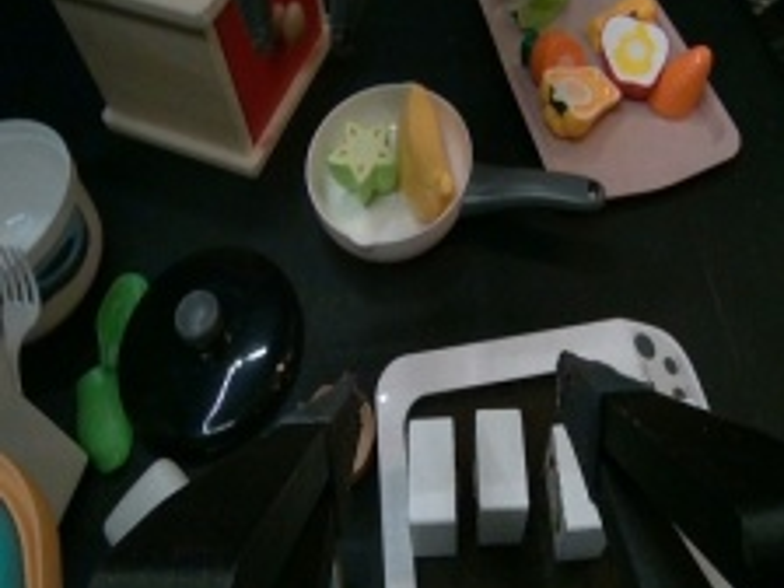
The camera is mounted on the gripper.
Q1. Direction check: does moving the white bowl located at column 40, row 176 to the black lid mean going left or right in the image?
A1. Right

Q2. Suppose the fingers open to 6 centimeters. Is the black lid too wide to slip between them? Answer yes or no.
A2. Yes

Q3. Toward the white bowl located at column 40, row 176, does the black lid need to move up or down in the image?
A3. Up

